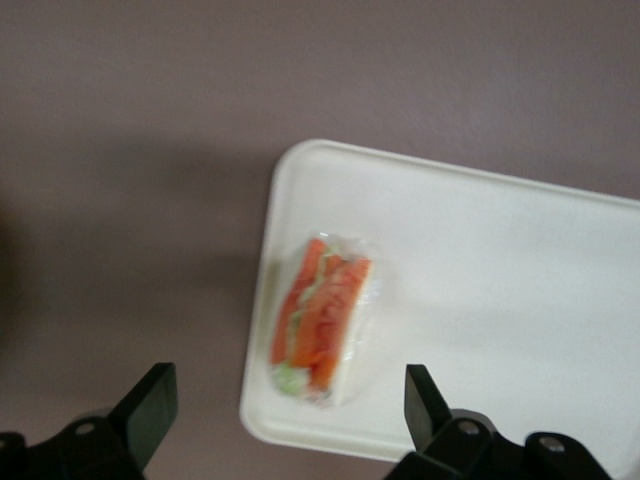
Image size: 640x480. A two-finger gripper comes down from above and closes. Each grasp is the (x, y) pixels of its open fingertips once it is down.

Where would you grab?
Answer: [[271, 295], [353, 380]]

